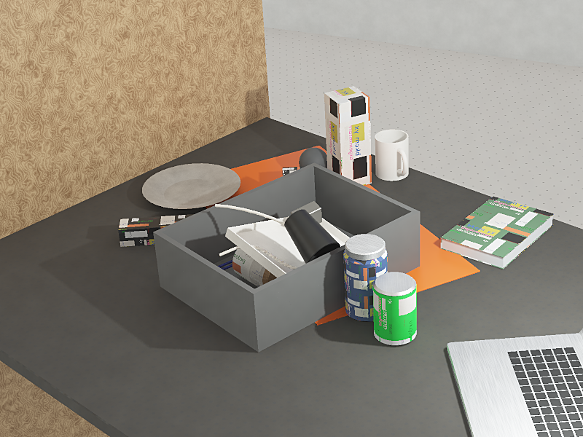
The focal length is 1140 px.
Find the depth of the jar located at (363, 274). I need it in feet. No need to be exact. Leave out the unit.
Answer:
6
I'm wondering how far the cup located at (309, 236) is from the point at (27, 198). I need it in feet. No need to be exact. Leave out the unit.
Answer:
2
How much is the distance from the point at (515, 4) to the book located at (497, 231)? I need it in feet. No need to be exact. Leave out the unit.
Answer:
10
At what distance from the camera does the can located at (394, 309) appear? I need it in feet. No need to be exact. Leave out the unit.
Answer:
6
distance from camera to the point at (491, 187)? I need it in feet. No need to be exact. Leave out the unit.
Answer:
13
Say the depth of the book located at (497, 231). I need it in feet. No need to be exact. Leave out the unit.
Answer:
7
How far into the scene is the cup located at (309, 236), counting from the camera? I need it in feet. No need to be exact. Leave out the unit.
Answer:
7
